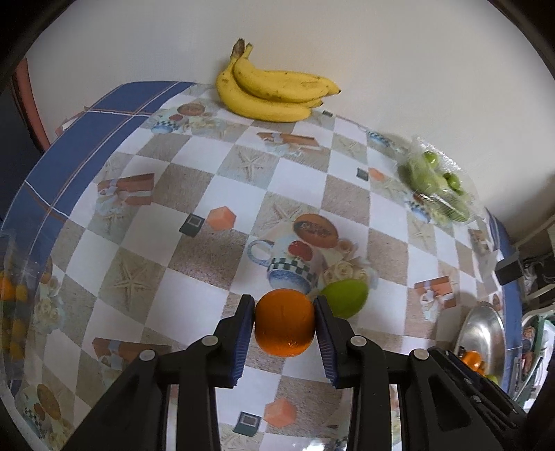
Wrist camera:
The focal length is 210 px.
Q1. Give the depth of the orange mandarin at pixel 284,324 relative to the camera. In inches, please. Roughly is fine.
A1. 4 in

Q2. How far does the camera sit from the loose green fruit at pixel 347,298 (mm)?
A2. 172 mm

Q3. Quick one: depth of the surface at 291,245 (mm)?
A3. 217 mm

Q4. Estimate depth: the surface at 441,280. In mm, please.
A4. 241 mm

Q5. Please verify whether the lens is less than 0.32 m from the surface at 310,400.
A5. yep

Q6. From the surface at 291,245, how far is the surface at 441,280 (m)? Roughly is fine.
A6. 0.23 m

